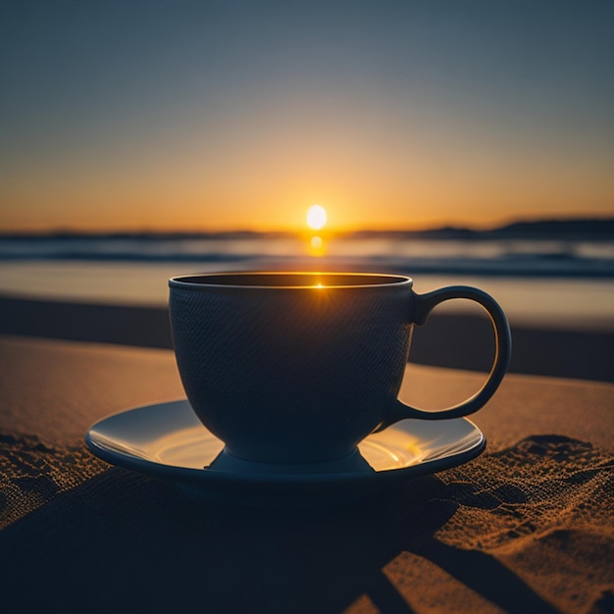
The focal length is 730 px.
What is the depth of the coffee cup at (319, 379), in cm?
24.9
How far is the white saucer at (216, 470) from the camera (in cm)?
27.3
